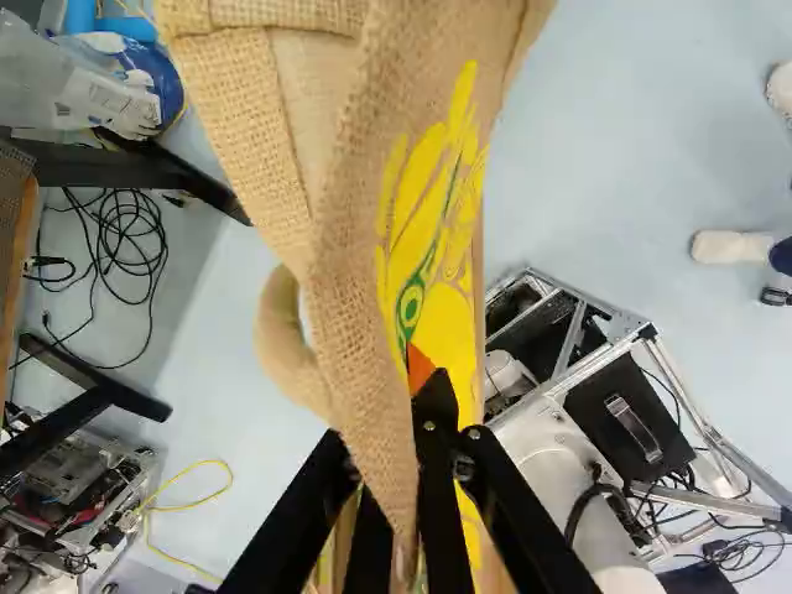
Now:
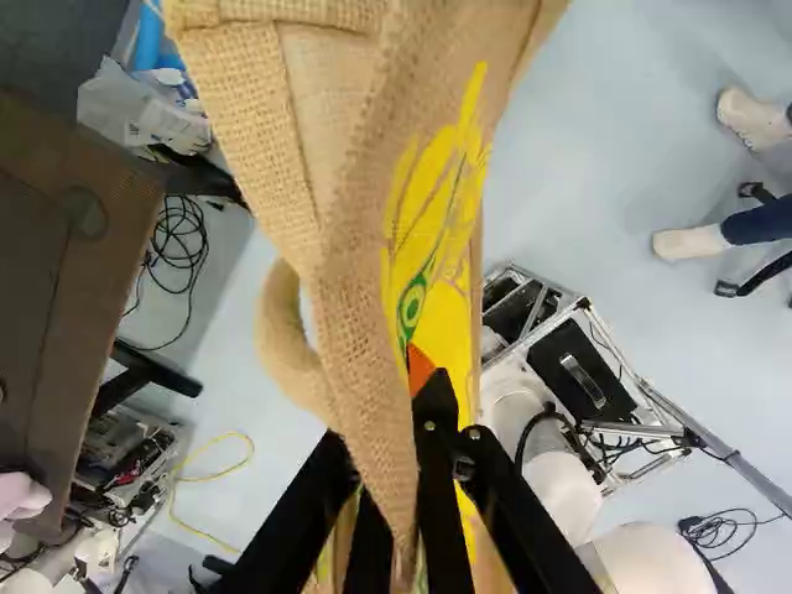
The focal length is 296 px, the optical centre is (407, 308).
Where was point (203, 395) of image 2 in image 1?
[173, 419]
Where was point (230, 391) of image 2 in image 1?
[203, 414]
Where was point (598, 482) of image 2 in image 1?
[641, 545]
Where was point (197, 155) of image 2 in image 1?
[149, 140]
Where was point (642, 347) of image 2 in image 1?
[674, 362]
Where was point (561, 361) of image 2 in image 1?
[607, 405]
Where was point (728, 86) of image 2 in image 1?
[780, 60]
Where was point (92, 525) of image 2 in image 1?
[45, 573]
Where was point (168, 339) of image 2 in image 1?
[130, 356]
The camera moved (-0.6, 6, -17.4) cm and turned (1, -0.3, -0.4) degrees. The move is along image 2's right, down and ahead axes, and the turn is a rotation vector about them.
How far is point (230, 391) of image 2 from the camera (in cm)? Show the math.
Match in image 1: (203, 414)
Lens distortion: small
With the camera's turn undone = (203, 414) rotated by (-1, 0.3, 0.4) degrees = (203, 418)
Disparity in x = 203 - 230 = -27 px
Pixels from centre = 203 - 407 = -204 px
Depth = (focal length * move right - pixels from centre * move ahead) / disparity = (296 * (-0.6) - (-204) * (-17.4)) / (-27) = (-177.6 - 3549.6) / (-27) = -3727.2 / (-27) = 138.0 cm
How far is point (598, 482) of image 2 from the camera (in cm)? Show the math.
Match in image 1: (641, 545)
Lens distortion: too large to triangulate
Depth ≈ 77.0 cm
